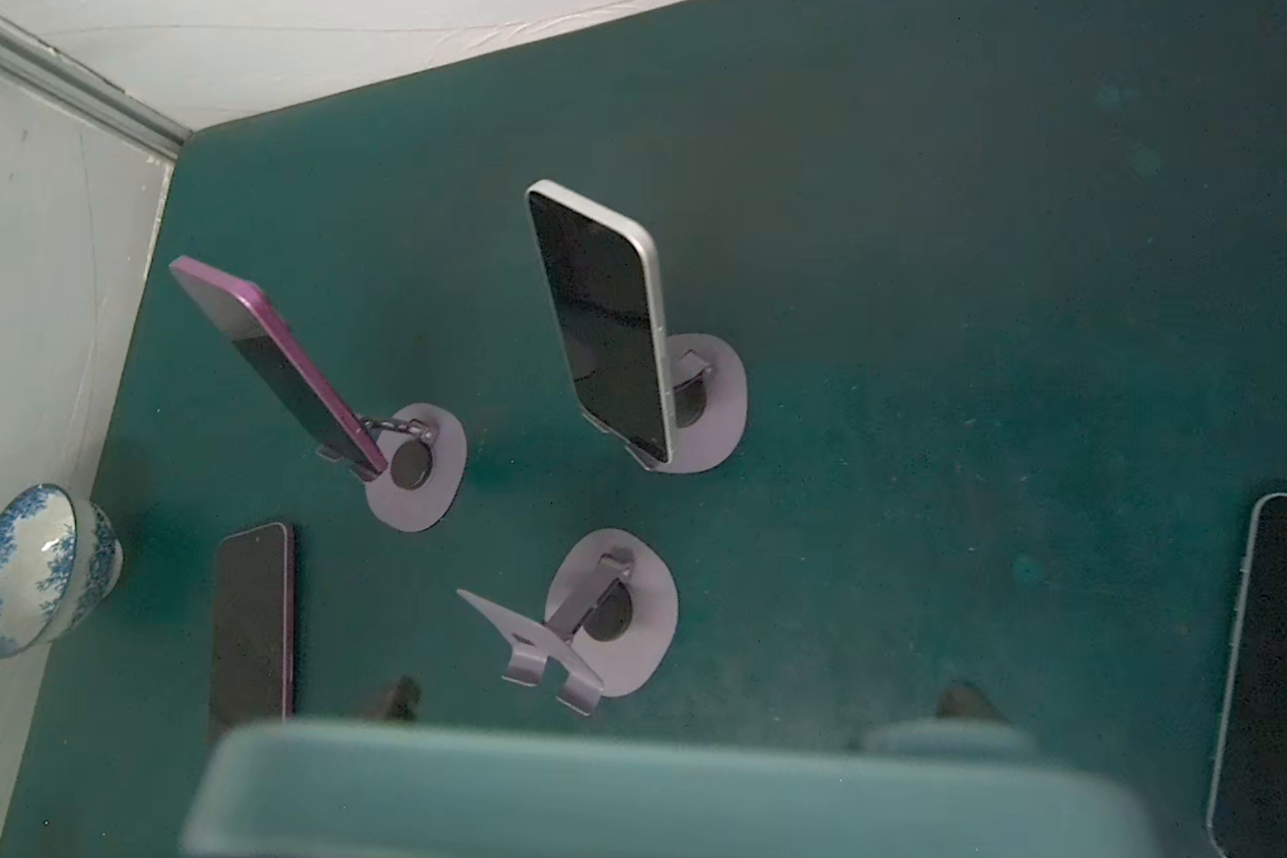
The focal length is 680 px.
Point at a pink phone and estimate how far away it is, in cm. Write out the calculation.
Pixel: (236, 306)
Edges: (197, 260), (381, 473)
Apparent span = √((381 − 197)² + (473 − 260)²) = 281 px
Actual span ≈ 14.8 cm
Depth = focal length × actual span / apparent span = 680 × 14.8 / 281 = 35.8 cm
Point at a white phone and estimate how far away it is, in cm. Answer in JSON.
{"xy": [602, 259], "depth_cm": 28.9}
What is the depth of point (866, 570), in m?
0.370
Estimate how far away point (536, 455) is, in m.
0.464
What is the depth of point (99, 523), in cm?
54.3
